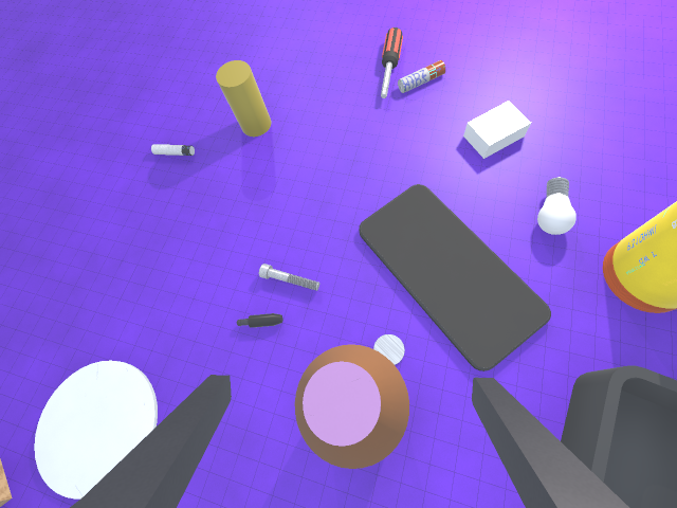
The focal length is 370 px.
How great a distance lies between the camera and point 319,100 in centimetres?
40.4

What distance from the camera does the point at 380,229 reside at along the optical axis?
1.079 ft

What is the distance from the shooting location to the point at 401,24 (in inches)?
17.08

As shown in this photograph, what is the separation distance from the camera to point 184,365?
0.311 meters

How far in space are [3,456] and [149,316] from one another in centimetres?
15.1

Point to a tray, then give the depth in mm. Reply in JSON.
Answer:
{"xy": [634, 435], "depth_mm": 254}

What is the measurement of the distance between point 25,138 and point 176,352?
33.6cm

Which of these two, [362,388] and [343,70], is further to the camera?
[343,70]

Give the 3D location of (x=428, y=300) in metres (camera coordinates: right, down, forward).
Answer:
(0.073, 0.037, 0.300)

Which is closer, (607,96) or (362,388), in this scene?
(362,388)

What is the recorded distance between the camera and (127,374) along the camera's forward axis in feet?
1.015

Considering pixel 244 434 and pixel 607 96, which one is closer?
pixel 244 434

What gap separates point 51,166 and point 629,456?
58.8cm

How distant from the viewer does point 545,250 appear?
31.3 cm

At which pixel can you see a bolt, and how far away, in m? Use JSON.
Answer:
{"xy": [287, 277], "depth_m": 0.320}

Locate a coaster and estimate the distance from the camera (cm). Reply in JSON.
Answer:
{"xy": [92, 425], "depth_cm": 29.7}

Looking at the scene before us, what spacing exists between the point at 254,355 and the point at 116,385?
116mm

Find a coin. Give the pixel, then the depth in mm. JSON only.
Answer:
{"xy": [390, 347], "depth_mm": 296}

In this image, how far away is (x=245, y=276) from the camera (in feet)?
1.100

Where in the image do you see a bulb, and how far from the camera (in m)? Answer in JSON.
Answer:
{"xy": [556, 209], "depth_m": 0.298}

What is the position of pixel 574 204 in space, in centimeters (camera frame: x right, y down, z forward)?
(20.7, -4.3, 32.6)

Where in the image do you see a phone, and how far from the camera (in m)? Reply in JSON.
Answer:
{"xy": [454, 277], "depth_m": 0.305}

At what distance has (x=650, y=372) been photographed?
22.9cm
